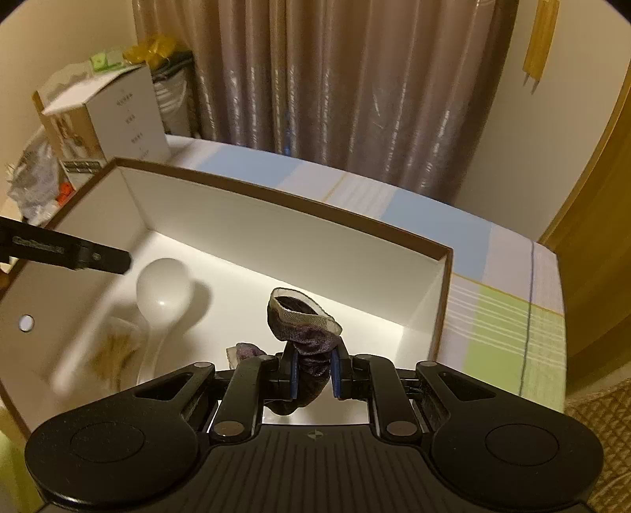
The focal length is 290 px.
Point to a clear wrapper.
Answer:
[114,351]

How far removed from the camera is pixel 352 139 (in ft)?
4.269

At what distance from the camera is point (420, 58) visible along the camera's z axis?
2.778 ft

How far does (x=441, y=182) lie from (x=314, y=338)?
135.1cm

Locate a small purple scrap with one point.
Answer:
(246, 351)

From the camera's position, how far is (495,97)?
0.755 m

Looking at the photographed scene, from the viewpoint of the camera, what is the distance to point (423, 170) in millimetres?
1238

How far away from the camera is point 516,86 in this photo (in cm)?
54.6

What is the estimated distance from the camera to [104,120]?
10.50 inches

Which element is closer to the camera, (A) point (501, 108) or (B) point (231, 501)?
(B) point (231, 501)

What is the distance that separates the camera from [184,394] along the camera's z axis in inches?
2.64

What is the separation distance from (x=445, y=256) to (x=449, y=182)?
1.222 meters

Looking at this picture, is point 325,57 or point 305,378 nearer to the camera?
point 305,378

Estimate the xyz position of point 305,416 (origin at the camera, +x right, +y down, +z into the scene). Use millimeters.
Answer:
(-8, 119, 225)

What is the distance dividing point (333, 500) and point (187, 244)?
0.333 m

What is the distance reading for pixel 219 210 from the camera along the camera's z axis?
9.77 inches

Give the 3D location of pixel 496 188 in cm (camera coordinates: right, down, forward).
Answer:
(47.5, -22.1, 64.8)

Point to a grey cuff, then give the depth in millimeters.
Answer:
(304, 319), 102 millimeters

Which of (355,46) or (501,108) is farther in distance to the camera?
(355,46)

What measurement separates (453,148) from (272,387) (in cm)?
128.9
